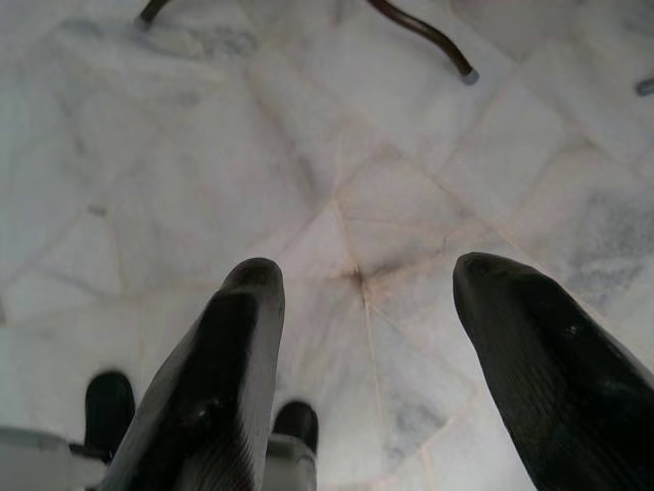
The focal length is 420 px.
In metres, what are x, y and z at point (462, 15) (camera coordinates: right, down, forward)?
(0.286, -0.474, 0.854)

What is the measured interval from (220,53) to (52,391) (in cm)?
66.9

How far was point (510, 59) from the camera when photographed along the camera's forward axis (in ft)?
2.735

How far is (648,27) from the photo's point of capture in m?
0.869

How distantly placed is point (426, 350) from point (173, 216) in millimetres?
481

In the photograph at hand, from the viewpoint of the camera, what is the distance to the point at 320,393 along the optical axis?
2.109 feet

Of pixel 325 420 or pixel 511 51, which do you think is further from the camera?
pixel 511 51

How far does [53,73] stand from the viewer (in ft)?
2.767

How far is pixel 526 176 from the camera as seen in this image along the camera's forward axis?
73.6cm

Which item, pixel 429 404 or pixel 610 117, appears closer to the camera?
pixel 429 404

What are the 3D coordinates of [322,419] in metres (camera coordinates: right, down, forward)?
(-0.005, 0.275, 0.634)

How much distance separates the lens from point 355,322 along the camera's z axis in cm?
66.8

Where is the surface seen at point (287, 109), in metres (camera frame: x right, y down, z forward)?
(-0.071, -0.246, 0.767)

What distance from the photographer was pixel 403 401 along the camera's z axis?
2.103 ft

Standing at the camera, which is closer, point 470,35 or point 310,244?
point 310,244

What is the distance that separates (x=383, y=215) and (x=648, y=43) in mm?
707

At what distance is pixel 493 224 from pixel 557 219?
11.7cm

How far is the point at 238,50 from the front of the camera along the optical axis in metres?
0.813

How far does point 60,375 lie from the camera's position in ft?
2.134

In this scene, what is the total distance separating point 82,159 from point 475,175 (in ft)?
2.363

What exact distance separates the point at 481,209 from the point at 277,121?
0.400 m
